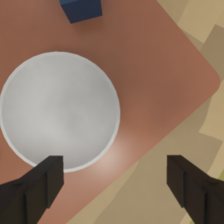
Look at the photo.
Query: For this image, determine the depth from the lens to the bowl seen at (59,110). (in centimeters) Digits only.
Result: 17.3
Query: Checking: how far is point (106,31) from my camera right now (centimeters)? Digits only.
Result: 17.1
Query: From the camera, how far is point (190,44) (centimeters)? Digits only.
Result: 17.1
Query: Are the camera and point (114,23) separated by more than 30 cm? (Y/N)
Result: N
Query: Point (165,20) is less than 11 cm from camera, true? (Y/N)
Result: N
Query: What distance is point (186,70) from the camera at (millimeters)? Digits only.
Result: 173
